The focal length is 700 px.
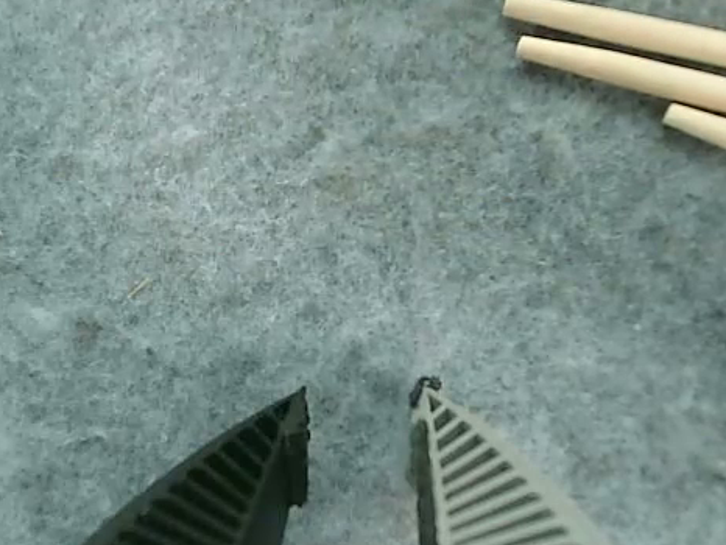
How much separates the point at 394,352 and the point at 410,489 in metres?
0.025

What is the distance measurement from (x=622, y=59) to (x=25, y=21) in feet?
0.381

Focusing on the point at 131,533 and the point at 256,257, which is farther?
the point at 256,257

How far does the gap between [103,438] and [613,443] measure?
9.3cm

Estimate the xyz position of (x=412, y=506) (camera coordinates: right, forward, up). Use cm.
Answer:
(0.9, 12.5, -4.2)

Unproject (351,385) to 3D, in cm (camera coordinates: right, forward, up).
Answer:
(-0.2, 12.9, -2.1)

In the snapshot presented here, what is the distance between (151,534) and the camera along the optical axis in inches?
3.44

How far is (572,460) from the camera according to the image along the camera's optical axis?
0.125m

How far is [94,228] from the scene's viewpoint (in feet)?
0.447

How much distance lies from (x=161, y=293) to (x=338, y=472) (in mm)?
48

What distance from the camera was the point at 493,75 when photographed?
13.5 cm

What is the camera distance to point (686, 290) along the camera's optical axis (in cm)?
12.8

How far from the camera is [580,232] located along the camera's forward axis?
130 millimetres

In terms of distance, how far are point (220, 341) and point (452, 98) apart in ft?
0.208

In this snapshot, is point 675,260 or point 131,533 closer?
point 131,533

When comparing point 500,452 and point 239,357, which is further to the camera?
point 239,357

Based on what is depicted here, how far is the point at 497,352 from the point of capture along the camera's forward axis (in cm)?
12.9

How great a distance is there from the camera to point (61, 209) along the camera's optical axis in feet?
0.449

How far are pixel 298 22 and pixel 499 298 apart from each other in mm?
66

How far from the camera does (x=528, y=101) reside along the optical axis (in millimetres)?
134

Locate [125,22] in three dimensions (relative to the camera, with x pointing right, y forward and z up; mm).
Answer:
(-47, 141, 50)
